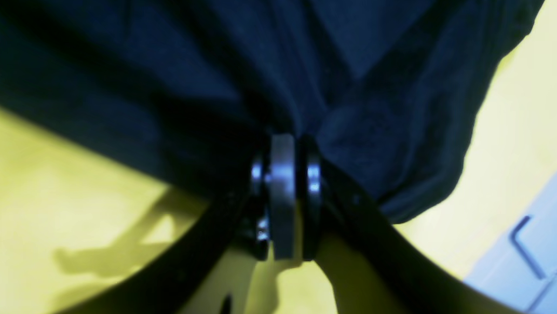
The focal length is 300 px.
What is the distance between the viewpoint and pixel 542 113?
230 millimetres

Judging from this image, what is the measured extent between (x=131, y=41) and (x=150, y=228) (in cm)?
9.2

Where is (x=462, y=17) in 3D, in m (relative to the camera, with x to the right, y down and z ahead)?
(0.097, -0.074, 0.153)

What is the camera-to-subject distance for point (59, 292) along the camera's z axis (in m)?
0.154

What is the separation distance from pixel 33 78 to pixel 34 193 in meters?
0.054

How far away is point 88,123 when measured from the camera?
4.78 inches

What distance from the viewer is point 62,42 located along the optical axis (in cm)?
11.2

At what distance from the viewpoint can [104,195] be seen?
0.472 ft

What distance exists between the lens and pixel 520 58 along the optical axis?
0.658ft

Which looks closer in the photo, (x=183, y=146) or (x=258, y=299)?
(x=183, y=146)

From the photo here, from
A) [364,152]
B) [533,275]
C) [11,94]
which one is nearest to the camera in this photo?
[11,94]

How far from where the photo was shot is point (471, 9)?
154mm

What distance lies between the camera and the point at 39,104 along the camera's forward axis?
0.378 feet

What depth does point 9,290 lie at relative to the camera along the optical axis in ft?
0.476

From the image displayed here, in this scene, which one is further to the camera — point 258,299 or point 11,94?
point 258,299

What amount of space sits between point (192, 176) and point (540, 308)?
49.4 cm

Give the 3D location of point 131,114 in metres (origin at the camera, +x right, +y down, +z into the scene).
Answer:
(-0.060, -0.017, 0.124)

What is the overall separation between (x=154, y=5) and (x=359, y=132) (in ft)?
0.348

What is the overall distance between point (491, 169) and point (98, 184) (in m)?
0.274

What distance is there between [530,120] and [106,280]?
31.7cm

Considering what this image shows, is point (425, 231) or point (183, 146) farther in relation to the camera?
point (425, 231)

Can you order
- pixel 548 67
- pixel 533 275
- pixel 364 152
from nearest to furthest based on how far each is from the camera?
pixel 364 152 < pixel 548 67 < pixel 533 275

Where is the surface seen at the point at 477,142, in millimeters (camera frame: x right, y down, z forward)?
(150, -10, 216)
